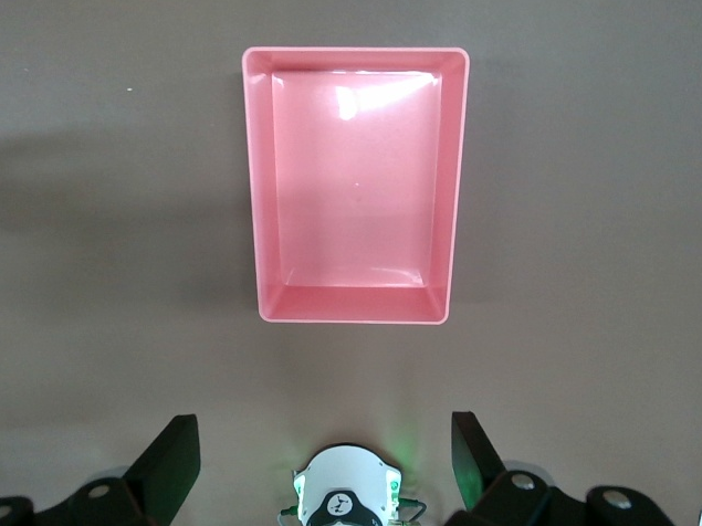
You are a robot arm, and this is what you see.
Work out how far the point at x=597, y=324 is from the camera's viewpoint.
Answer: 64.7 centimetres
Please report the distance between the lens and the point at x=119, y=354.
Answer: 68.8 centimetres
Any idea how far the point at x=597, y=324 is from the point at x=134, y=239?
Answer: 70.6 centimetres
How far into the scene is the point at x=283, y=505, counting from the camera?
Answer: 78.4 centimetres
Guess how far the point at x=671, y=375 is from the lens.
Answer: 67.3 centimetres
